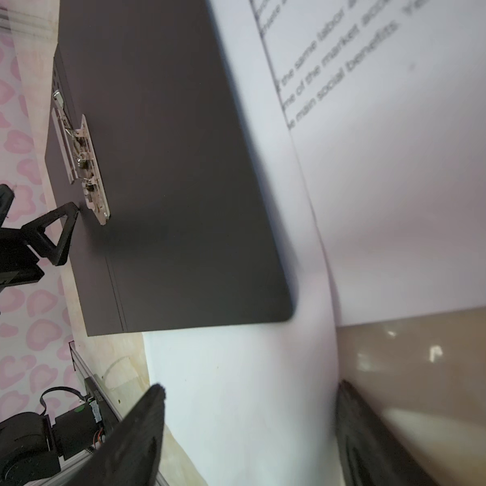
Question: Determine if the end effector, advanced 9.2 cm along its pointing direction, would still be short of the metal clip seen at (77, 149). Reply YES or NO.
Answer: YES

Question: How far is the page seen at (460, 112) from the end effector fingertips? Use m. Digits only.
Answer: 0.097

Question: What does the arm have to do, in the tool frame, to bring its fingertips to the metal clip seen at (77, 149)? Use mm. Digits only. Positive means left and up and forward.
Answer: (168, 45, 222)

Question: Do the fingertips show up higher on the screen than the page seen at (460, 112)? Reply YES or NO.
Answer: NO

